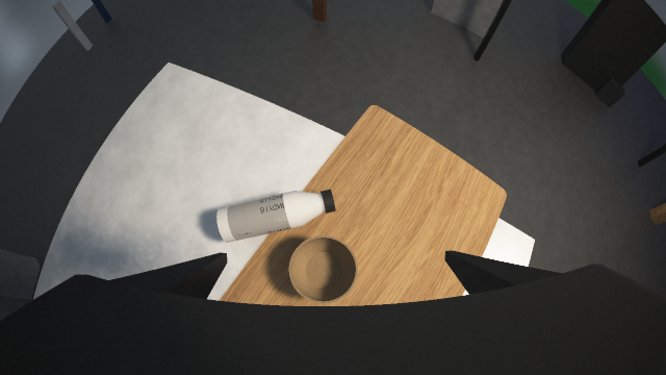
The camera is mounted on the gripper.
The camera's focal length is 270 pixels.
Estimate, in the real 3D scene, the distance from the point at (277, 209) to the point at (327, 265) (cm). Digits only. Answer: 10
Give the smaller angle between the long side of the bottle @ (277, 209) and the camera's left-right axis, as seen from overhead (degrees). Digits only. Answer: 14
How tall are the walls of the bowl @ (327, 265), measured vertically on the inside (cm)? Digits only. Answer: 3
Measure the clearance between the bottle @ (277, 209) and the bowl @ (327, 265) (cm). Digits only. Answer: 2
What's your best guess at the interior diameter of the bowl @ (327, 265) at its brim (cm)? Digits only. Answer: 8
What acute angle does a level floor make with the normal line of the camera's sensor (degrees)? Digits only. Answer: 70
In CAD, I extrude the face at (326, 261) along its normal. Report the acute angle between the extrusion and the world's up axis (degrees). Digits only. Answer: 0
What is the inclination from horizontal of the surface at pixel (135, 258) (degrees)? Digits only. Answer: 0
